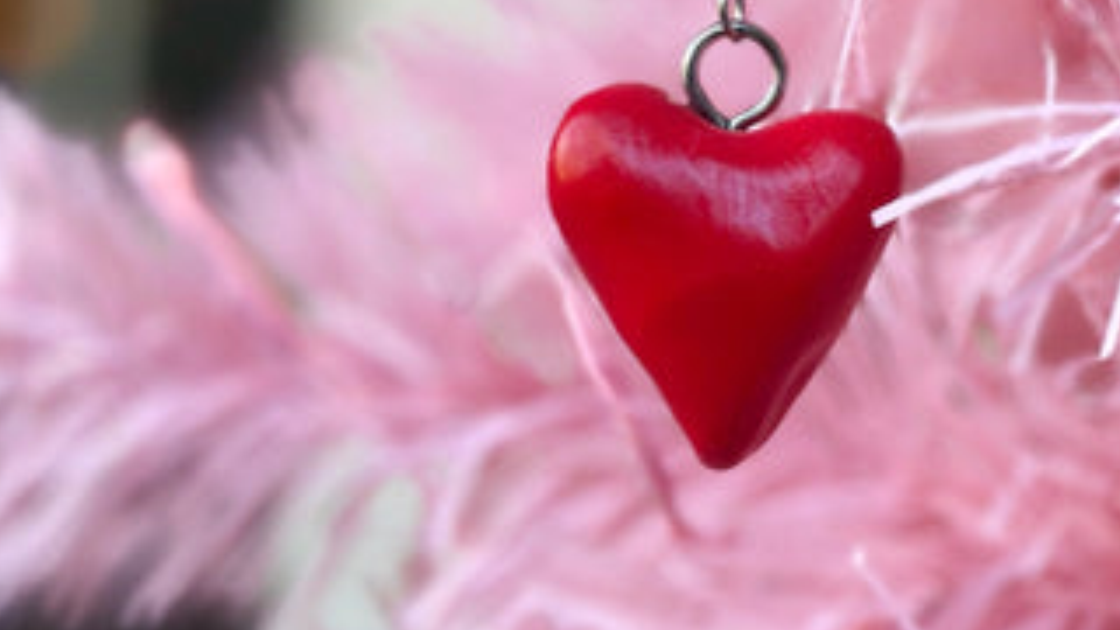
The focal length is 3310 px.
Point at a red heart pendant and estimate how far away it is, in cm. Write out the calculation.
Position in the image: (722, 246)
Opposite edges: (631, 89), (799, 393)
Size in the image = √((799 − 631)² + (393 − 89)²) = 347 px
Real size ≈ 2.1 cm
Distance from the camera = focal length × real size ÷ size in the image = 3310 × 2.1 ÷ 347 = 20.0 cm
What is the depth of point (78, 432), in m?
0.251
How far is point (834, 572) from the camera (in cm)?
22.6
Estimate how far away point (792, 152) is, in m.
0.200
